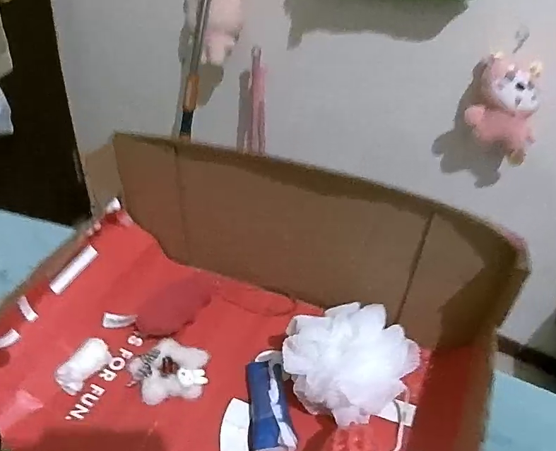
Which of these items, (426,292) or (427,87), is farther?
(427,87)

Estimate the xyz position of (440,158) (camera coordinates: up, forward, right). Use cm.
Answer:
(19.6, 109.1, 42.7)

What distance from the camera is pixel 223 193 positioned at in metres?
0.367

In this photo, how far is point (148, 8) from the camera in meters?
1.170

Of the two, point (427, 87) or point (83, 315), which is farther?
point (427, 87)

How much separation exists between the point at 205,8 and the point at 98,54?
1.716 ft

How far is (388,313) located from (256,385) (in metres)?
0.133

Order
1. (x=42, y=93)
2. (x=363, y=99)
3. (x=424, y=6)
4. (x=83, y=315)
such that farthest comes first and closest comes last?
(x=42, y=93)
(x=363, y=99)
(x=424, y=6)
(x=83, y=315)

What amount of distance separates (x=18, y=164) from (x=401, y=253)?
1426 mm

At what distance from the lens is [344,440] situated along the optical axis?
0.242 meters

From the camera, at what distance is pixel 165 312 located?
34.7cm

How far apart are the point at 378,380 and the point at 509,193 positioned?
973 mm

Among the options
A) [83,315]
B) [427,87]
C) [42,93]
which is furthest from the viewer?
[42,93]

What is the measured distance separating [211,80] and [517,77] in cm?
82.4

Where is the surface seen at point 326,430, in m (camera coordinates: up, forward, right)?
(-0.148, 0.292, 0.038)

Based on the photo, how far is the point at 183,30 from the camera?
3.864 ft

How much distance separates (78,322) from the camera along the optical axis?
1.121 ft

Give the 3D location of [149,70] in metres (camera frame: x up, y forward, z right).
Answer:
(0.517, 1.297, -0.388)

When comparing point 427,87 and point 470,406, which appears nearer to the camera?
point 470,406

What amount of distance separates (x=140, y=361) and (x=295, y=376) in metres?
0.124

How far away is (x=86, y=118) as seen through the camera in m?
1.498

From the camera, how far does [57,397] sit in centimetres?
29.4

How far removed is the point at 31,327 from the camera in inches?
12.49
